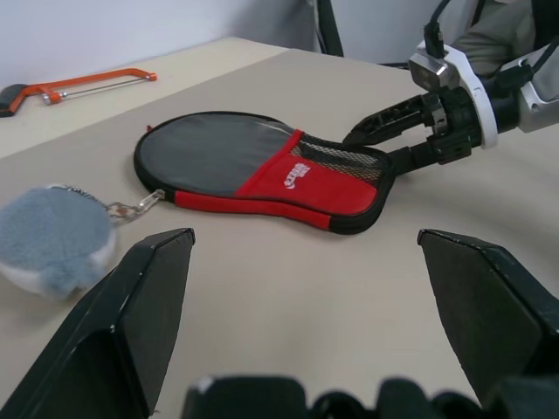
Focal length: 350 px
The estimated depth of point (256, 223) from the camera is 30.4 centimeters.
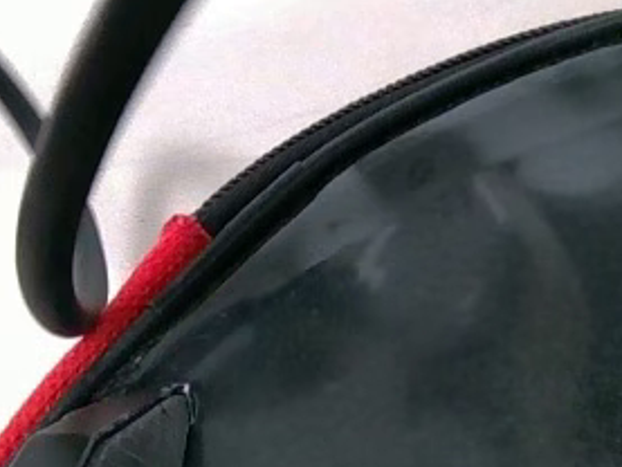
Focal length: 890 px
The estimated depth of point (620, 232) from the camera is 11.3 centimeters.
